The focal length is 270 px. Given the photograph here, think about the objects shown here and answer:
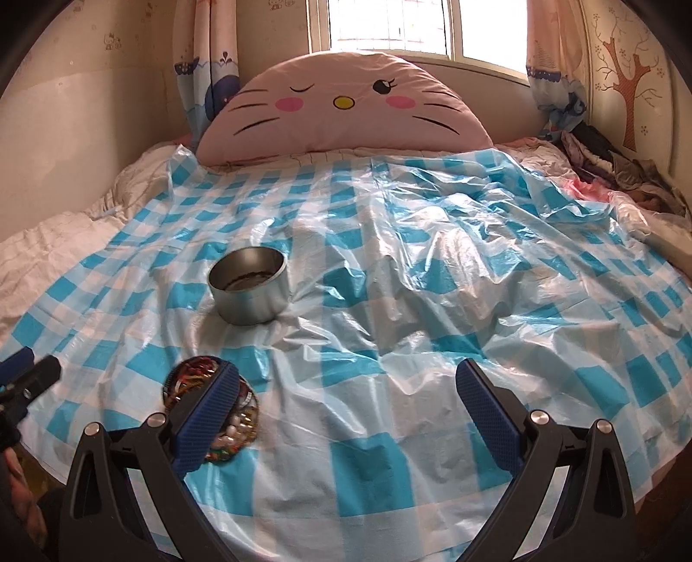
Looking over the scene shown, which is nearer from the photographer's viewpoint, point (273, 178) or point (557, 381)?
point (557, 381)

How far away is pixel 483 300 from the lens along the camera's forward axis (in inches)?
10.37

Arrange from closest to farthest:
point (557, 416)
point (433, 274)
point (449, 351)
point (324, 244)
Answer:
point (557, 416), point (449, 351), point (433, 274), point (324, 244)

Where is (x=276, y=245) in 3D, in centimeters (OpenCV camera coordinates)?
(-11.3, -7.1, 40.8)

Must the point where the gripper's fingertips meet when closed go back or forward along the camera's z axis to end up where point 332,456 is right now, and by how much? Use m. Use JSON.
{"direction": "forward", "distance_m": 0.028}

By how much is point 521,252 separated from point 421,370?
237 mm

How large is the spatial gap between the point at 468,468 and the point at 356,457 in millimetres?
79

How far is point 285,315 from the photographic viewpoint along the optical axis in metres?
0.293

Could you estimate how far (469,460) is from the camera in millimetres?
142

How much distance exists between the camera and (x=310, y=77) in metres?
0.734

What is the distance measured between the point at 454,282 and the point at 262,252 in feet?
0.797

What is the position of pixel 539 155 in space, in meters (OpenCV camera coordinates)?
(0.788, -0.556, 0.778)

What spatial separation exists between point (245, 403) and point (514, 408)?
0.622ft

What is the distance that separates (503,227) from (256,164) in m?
0.852

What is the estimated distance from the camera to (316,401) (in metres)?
0.190

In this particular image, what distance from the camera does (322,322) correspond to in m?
0.282

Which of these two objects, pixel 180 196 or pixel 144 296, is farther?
pixel 180 196

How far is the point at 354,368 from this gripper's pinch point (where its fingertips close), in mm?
96

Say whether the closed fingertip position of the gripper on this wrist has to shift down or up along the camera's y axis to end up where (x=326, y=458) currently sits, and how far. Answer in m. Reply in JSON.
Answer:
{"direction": "down", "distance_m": 0.078}

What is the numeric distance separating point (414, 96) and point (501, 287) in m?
0.835

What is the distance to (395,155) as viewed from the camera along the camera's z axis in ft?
2.590

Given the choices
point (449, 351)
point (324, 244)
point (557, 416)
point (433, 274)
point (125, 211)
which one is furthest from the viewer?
point (125, 211)

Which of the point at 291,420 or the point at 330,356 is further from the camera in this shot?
the point at 330,356

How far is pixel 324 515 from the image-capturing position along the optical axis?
4.83 inches

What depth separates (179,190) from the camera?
660mm

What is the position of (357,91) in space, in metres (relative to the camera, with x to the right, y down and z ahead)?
(0.034, -0.697, 0.744)

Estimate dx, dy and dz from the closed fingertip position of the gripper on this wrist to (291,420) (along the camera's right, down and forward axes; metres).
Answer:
(-0.043, 0.061, 0.050)
